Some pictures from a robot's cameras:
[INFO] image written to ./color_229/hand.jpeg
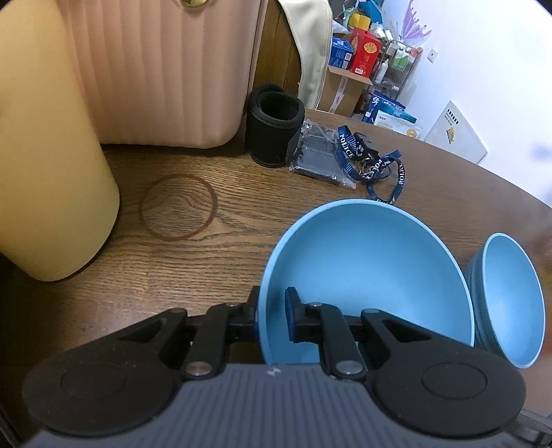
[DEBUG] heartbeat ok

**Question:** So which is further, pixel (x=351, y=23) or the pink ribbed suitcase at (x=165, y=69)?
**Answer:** Pixel (x=351, y=23)

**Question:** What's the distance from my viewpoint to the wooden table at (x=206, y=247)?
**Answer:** 21.0 centimeters

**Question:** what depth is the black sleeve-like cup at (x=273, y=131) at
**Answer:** 22.6 centimeters

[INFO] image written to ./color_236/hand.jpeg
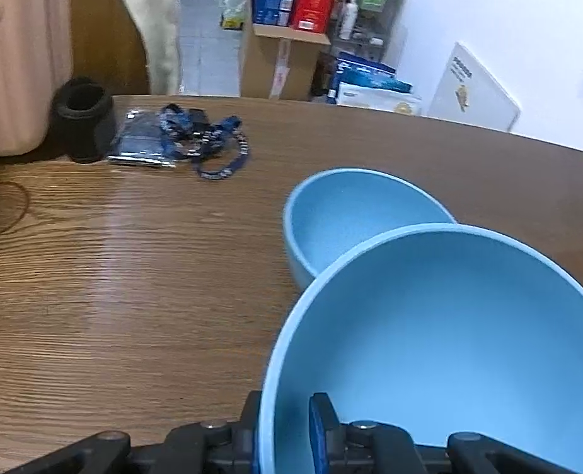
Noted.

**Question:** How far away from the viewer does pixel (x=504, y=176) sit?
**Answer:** 57.5 centimeters

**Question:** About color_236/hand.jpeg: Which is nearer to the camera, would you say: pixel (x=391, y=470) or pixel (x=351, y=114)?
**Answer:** Pixel (x=391, y=470)

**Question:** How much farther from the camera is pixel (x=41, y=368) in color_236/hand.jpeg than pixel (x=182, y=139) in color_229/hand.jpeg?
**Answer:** 5.7 centimeters

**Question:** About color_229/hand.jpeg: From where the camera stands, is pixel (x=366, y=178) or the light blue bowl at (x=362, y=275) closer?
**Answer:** The light blue bowl at (x=362, y=275)

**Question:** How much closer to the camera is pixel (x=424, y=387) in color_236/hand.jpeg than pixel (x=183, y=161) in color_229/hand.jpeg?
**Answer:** 7.9 centimeters

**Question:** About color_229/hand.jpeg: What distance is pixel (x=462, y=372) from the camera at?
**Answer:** 4.6 centimeters

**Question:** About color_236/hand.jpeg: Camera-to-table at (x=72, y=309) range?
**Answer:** 32.8 centimeters

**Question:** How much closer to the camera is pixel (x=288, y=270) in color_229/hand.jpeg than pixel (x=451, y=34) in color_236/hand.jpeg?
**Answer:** 129.7 centimeters

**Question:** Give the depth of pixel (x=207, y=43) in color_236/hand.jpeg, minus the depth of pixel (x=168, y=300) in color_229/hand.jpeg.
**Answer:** 218.7 centimeters

